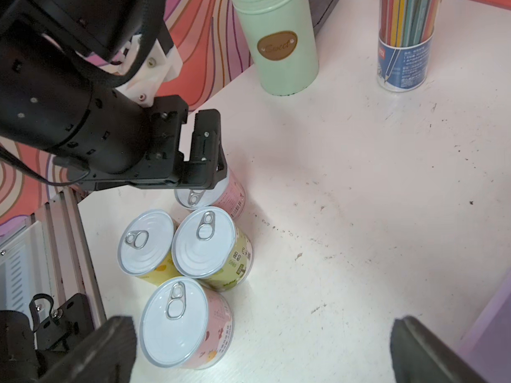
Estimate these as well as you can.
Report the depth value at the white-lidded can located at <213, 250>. about 29.5 cm
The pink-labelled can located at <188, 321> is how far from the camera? about 26.3 cm
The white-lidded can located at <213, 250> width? about 7.2 cm
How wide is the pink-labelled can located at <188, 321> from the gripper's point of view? about 9.1 cm
